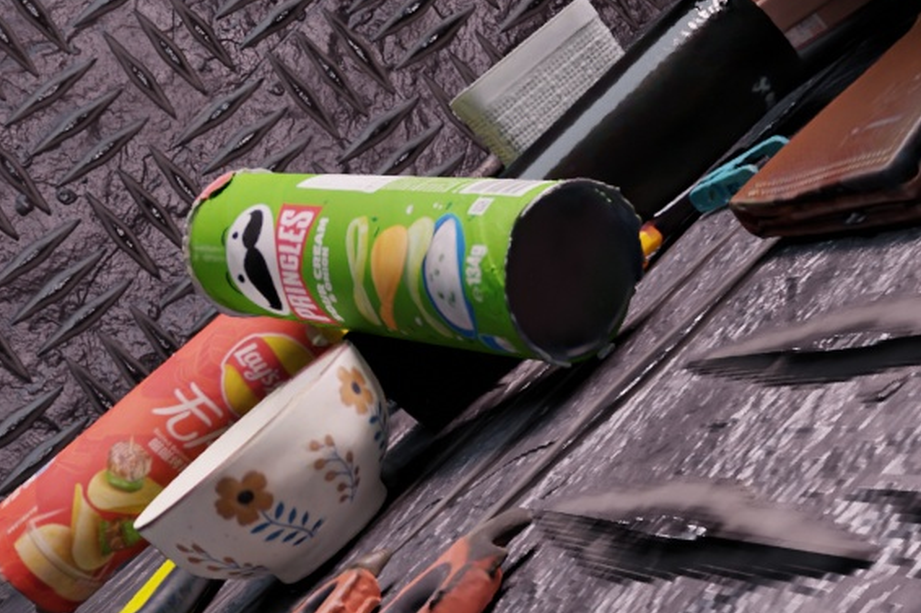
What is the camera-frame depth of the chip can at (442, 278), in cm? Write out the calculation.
Opposite edges: (185, 260), (643, 272)
True span across the view ≈ 19.2 cm
Span in pixels = sqrt((643 - 185)^2 + (272 - 260)^2) = 458 px
Focal length ≈ 1490 px
Distance = focal length * true span / span in pixels = 1490 * 19.2 / 458 = 62.5 cm
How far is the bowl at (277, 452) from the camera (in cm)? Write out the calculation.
Opposite edges: (176, 564), (378, 381)
True span across the view ≈ 11.2 cm
Span in pixels = sqrt((378 - 176)^2 + (564 - 381)^2) = 273 px
Distance = focal length * true span / span in pixels = 1490 * 11.2 / 273 = 61.1 cm
